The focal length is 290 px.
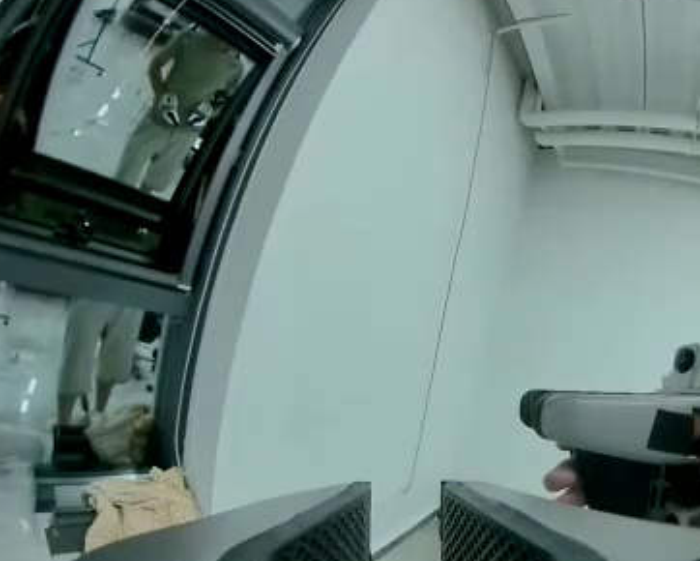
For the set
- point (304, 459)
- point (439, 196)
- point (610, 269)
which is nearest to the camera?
point (304, 459)

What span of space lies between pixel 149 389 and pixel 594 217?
7.916ft

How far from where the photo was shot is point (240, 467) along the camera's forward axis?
0.589 m

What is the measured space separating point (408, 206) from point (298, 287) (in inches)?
17.65

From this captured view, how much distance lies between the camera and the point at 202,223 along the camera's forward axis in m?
0.768

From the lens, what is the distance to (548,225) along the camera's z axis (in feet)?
5.331

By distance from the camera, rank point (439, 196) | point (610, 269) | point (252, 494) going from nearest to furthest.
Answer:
1. point (252, 494)
2. point (439, 196)
3. point (610, 269)

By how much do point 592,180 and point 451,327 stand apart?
4.794ft

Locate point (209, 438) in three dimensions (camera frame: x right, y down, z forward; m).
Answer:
(-0.337, 0.345, 0.597)

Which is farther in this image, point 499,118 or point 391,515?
point 499,118

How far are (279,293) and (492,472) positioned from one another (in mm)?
1611

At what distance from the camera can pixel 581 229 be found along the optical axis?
148.1 cm

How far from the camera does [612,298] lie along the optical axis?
1252 mm

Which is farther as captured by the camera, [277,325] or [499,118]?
[499,118]

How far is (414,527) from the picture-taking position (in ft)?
4.067

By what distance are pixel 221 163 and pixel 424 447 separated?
1.331 meters

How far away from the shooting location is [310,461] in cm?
72.9

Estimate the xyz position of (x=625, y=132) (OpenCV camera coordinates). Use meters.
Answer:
(1.458, -0.926, 1.169)

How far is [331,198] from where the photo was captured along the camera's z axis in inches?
27.85

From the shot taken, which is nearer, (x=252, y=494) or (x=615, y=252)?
(x=252, y=494)

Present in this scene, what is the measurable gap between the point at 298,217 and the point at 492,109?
3.842 feet

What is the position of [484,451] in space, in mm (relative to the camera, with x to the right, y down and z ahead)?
(780, 1003, 1413)

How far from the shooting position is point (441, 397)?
121.0cm
